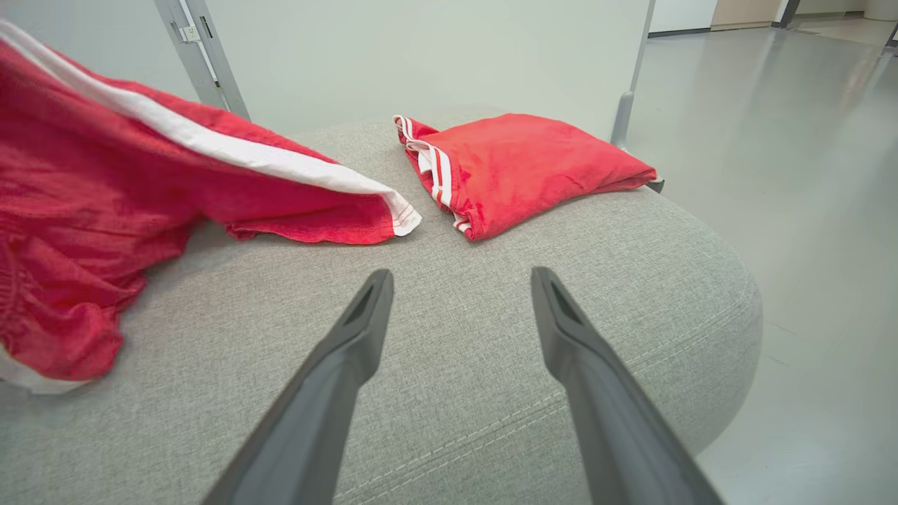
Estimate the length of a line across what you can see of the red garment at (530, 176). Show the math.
Actual span ≈ 22.9 cm
Edges: (420, 178), (655, 174)
Apparent span = √((655 - 420)² + (178 - 174)²) = 235 px
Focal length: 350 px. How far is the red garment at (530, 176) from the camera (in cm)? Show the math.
Distance = focal length × actual span / apparent span = 350 × 22.9 / 235 = 34.1 cm
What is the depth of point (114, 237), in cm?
21.3
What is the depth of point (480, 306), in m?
0.230
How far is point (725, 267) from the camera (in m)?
0.269
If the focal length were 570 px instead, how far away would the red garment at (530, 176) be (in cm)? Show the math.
Distance = focal length × actual span / apparent span = 570 × 22.9 / 235 = 55.5 cm
